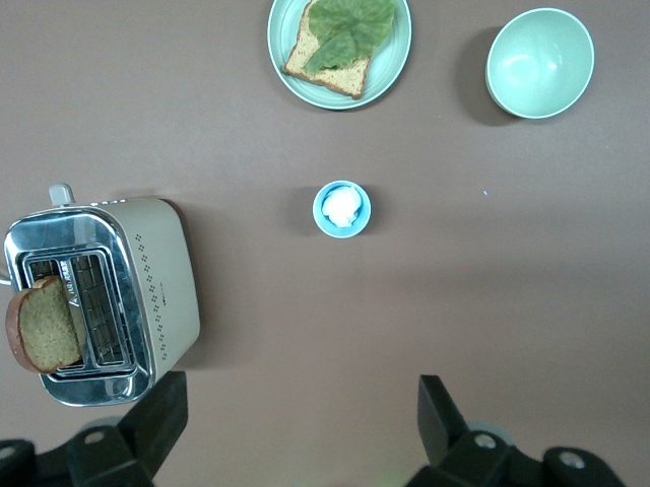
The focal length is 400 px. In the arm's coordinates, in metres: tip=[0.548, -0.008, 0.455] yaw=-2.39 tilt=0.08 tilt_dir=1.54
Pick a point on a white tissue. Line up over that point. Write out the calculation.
White tissue: pixel (341, 203)
Going straight down, the gripper lands at: (338, 245)
Error right in the picture: about 0.008 m
Error up in the picture: about 0.067 m
Picture right, in the arm's axes = (cos(yaw), sin(yaw)) = (cos(-2.39), sin(-2.39)) = (-0.731, -0.683)
Picture up, in the arm's axes = (-sin(yaw), cos(yaw)) = (0.683, -0.731)
Move = error right * picture right + error up * picture up = 0.008 * (-0.731, -0.683) + 0.067 * (0.683, -0.731) = (0.040, -0.054) m
Goal = tip + move = (0.548, -0.008) + (0.040, -0.054) = (0.588, -0.062) m
Length of the move = sqrt(0.040^2 + (-0.054)^2) = 0.067 m
Lined up before the move (within 0.02 m)? 0.067 >= 0.02, so no
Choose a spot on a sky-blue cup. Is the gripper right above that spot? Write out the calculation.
Sky-blue cup: pixel (326, 225)
Going straight down, the gripper lands at: (338, 245)
Error right in the picture: about -0.014 m
Error up in the picture: about 0.036 m
Picture right, in the arm's axes = (cos(yaw), sin(yaw)) = (cos(-2.39), sin(-2.39)) = (-0.731, -0.683)
Picture up, in the arm's axes = (-sin(yaw), cos(yaw)) = (0.683, -0.731)
Move = error right * picture right + error up * picture up = -0.014 * (-0.731, -0.683) + 0.036 * (0.683, -0.731) = (0.035, -0.017) m
Goal = tip + move = (0.548, -0.008) + (0.035, -0.017) = (0.583, -0.025) m
Length of the move = sqrt(0.035^2 + (-0.017)^2) = 0.039 m
Lined up (within 0.02 m)? 0.039 >= 0.02, so no
